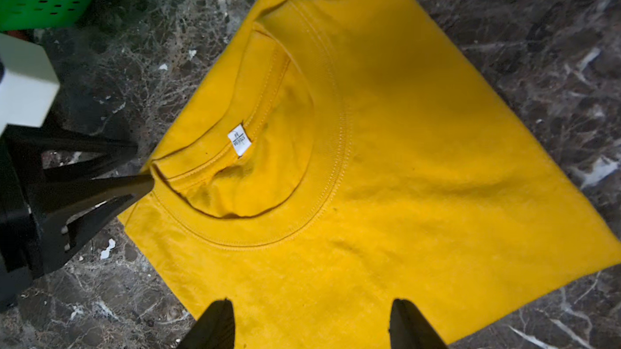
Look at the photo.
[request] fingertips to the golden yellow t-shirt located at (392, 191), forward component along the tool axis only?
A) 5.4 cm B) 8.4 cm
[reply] B)
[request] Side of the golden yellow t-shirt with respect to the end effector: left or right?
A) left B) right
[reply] B)
